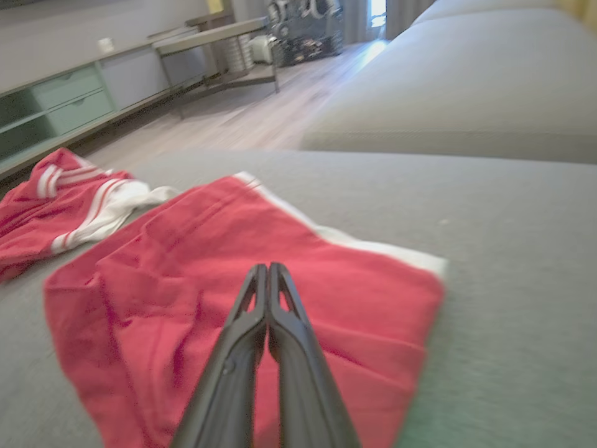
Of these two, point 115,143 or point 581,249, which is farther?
point 115,143

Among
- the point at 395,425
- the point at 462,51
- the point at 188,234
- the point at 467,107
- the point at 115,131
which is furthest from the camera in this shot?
the point at 115,131

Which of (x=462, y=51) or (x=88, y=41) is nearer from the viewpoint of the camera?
(x=462, y=51)

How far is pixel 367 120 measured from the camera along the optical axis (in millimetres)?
552

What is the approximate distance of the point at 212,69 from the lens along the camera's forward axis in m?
2.782

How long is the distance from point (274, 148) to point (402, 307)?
1.376 m

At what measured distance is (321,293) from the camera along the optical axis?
15.0 centimetres

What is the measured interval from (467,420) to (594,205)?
0.197 meters

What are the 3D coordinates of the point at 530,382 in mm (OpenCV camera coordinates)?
(102, 70, 138)

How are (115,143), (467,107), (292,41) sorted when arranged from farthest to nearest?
(292,41) → (115,143) → (467,107)

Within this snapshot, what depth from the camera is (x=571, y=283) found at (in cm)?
17.6

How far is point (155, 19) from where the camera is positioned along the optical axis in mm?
2588

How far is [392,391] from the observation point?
0.122m

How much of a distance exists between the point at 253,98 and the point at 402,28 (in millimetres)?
1900

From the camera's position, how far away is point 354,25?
3318mm

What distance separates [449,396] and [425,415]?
0.049ft

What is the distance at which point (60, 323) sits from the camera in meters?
0.112

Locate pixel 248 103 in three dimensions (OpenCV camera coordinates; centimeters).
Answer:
(-35.8, -84.8, 221.0)

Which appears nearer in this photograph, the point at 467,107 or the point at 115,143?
the point at 467,107

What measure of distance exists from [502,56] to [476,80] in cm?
15.8

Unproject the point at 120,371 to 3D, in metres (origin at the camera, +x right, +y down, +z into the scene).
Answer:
(-0.073, 0.060, 0.113)

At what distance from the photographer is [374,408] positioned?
118 mm

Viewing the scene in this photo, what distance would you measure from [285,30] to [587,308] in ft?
11.523
